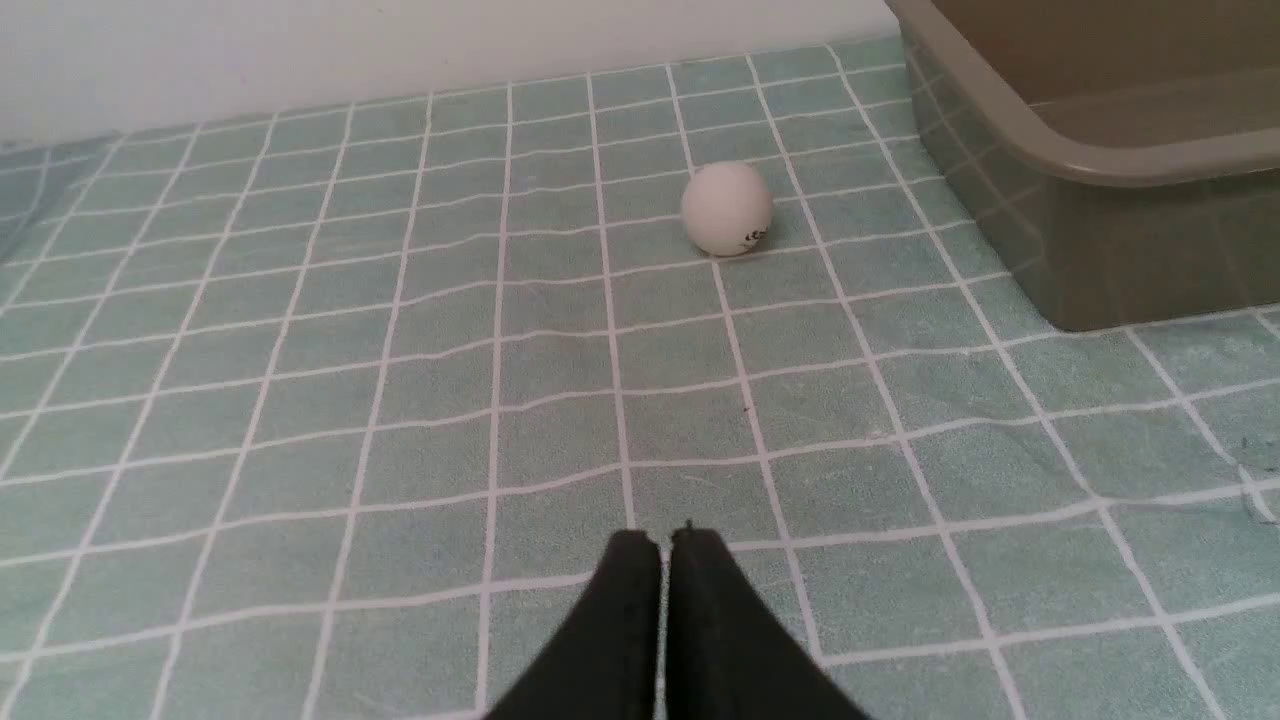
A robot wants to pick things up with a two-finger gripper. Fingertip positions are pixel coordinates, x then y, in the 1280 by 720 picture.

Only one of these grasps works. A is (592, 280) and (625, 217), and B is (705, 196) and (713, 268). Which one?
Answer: B

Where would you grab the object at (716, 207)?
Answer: [[660, 228], [797, 217]]

